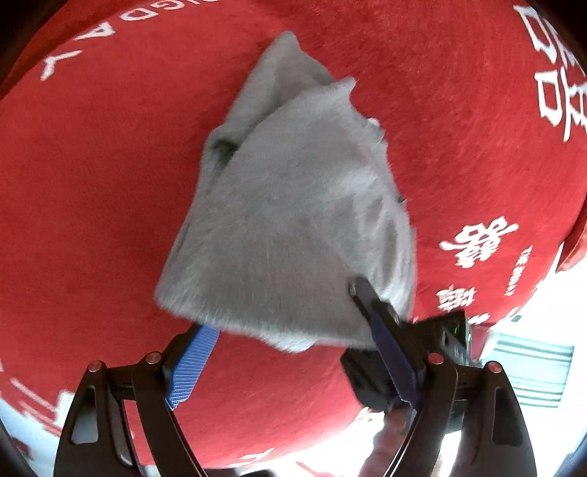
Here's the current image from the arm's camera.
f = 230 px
In the actual world, the surface at <214, 78> is how far from the surface at <281, 381>? Give it in m. Roughly is fine. Answer: distance from the surface at <214, 78> to the surface at <281, 381> is roughly 0.25 m
Of the surface at <250, 375> and the surface at <445, 258>, which is a longer way from the camera? Answer: Between the surface at <250, 375> and the surface at <445, 258>, the greater distance from the camera belongs to the surface at <445, 258>.
Give me the range from the camera to the surface at <281, 381>. Give it in m. Roughly is fine. Answer: The depth of the surface at <281, 381> is 0.17 m.
Is the surface at <481, 232> more distant from the camera than 0.8 m? Answer yes or no. Answer: No
distance camera the surface at <204, 149>
Give it in m. Roughly is fine. Answer: The distance between the lens and the surface at <204, 149> is 0.12 m.
Check: the surface at <441, 188> nearer than 0.1 m to camera? Answer yes or no. Answer: No
From the camera, how far is the surface at <214, 78>? Give it in m. Roughly is fine. Answer: The estimated depth of the surface at <214, 78> from the camera is 0.12 m.
